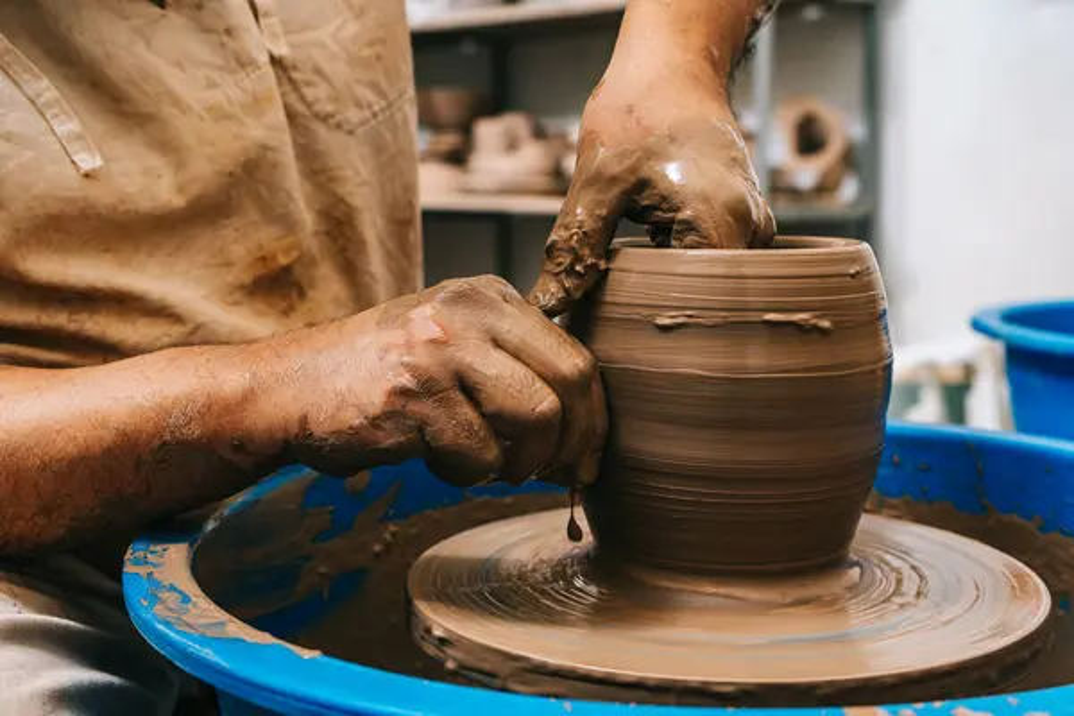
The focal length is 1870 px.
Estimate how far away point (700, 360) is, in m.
0.867
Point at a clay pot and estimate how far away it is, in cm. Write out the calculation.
Position in the image: (738, 403)
Opposite edges: (695, 571), (781, 238)
Span in the image = √((781 - 695)² + (571 - 238)²) = 344 px
True span ≈ 16.2 cm
Depth = focal length × true span / span in the image = 1870 × 16.2 / 344 = 88.1 cm
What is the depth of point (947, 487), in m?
1.115
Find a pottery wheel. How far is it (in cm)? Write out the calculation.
Position in the image: (725, 623)
Opposite edges: (414, 613), (1042, 623)
Span in the image = √((1042 - 414)² + (623 - 613)²) = 628 px
True span ≈ 29.3 cm
Depth = focal length × true span / span in the image = 1870 × 29.3 / 628 = 87.2 cm
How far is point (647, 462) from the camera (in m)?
0.890
